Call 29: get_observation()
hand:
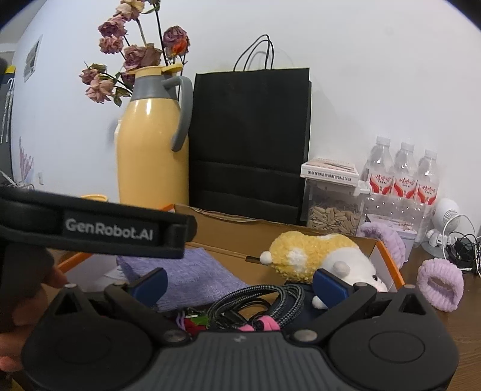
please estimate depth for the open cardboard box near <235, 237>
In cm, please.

Roughly 34.5cm from the viewpoint.

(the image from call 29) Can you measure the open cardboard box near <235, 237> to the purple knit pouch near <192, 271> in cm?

My estimate is 12.0cm.

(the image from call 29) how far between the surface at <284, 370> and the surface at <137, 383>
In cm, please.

~3.3cm

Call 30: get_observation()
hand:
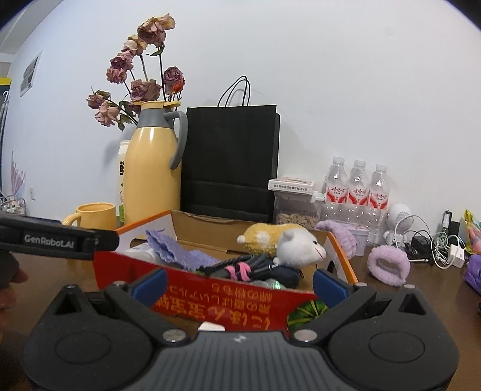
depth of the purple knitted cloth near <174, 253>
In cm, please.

28.8cm, roughly.

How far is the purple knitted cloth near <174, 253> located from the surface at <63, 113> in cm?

About 120.3cm apart.

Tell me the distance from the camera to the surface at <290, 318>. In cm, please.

Roughly 20.1cm from the viewpoint.

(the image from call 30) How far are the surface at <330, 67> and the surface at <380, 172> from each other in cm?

approx 34.1cm

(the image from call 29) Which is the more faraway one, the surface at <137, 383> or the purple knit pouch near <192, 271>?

The purple knit pouch near <192, 271> is deeper.

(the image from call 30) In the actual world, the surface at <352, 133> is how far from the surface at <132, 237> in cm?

Just about 59.7cm.

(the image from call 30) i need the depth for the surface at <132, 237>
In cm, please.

33.4cm.

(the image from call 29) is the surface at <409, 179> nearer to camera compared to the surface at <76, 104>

Yes.

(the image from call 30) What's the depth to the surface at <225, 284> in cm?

The camera is 20.6cm from the surface at <225, 284>.

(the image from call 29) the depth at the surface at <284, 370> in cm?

I'd estimate 4.2cm.

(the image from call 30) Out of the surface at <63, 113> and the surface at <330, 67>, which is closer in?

Going with the surface at <330, 67>.

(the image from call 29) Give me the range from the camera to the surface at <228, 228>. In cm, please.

About 34.3cm from the camera.

